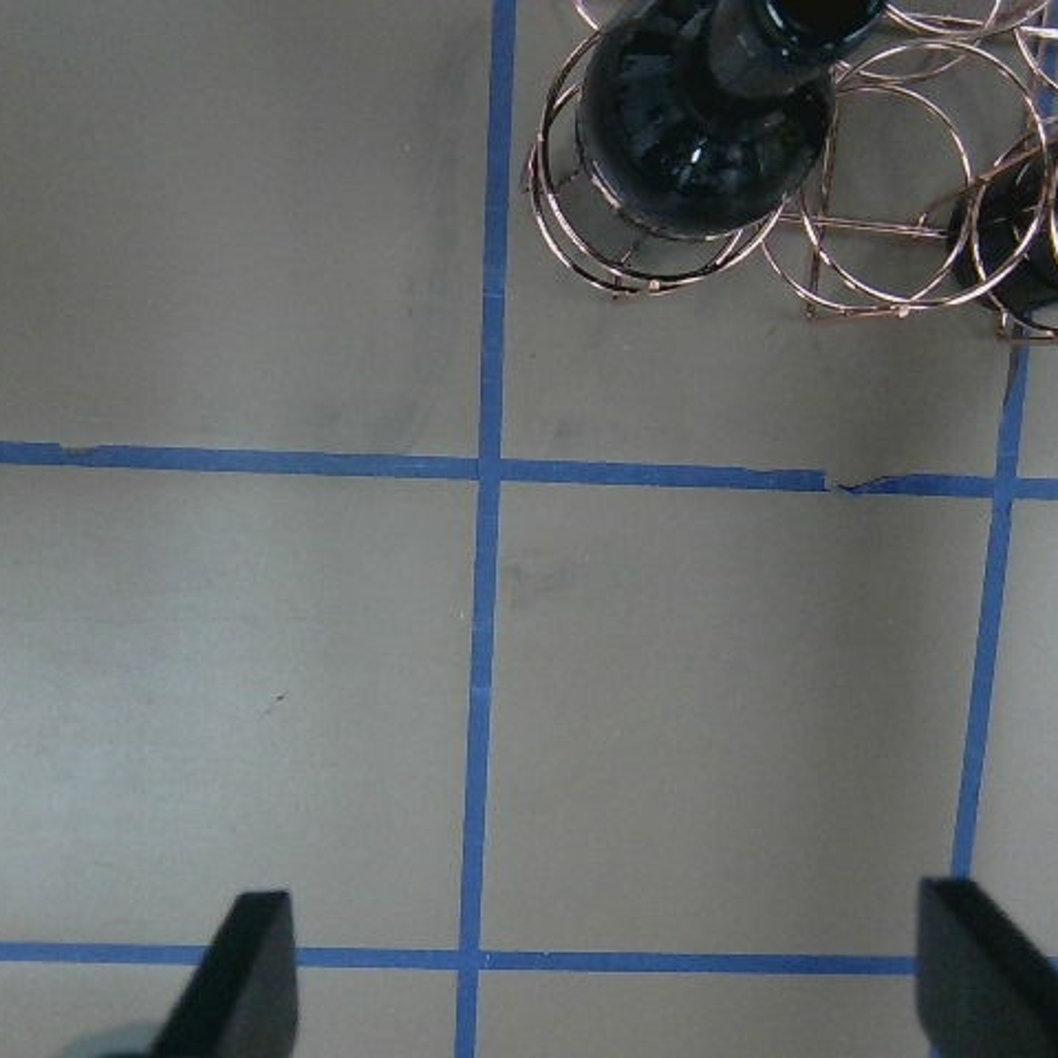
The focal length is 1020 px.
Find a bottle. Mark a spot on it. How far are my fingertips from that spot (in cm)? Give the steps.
Where the fingertips would meet: pixel (600, 906), depth ≈ 16.0 cm
Bottle: pixel (706, 93), depth ≈ 25.7 cm
Ahead = object depth − fingertip depth = 25.7 − 16.0 = 9.7 cm
Right of the fingertips ≈ 3.4 cm
Down from the fingertips ≈ -16.9 cm
Straight-line distance = √(ahead² + right² + down²) = √(9.7² + 3.4² + (-16.9)²) = 19.8 cm
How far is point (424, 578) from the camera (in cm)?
46.8
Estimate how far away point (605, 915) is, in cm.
49.7
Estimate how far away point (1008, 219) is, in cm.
38.5
